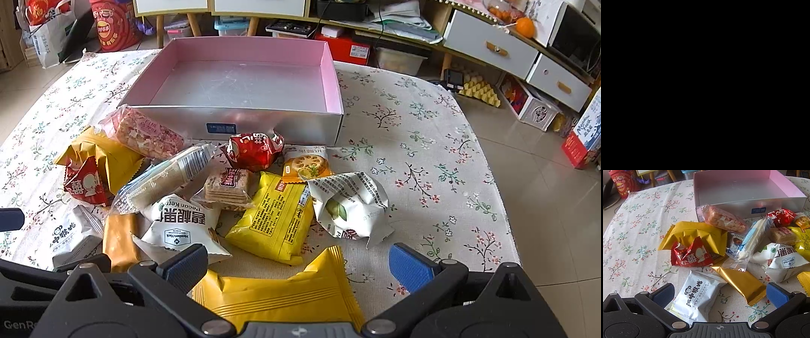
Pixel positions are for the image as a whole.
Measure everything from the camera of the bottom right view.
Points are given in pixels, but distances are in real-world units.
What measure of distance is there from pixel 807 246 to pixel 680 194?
35.9 cm

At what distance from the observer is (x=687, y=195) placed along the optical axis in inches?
15.07

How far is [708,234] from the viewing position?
22.3cm

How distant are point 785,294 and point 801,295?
0.047ft

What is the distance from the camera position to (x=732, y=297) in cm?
19.7

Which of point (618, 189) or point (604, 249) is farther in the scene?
point (618, 189)

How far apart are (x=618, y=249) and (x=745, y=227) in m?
0.30

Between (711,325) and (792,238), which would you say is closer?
(711,325)

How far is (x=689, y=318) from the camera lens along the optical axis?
0.18 metres

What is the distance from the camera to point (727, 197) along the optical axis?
339mm

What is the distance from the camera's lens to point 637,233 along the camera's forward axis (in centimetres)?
32.1

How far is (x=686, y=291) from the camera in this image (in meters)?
0.20

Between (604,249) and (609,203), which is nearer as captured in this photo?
(604,249)

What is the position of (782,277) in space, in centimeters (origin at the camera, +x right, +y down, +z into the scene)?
(10.6, 3.4, 17.5)

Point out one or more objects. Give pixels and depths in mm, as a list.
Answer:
- white packet (698, 298): 187 mm
- gold bar packet (739, 282): 192 mm
- shallow pink-lined box (783, 182): 320 mm

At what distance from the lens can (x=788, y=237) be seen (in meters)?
0.21

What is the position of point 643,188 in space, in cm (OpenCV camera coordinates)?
(-63.9, -63.6, 118.5)

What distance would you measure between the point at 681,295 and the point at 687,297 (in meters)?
0.01
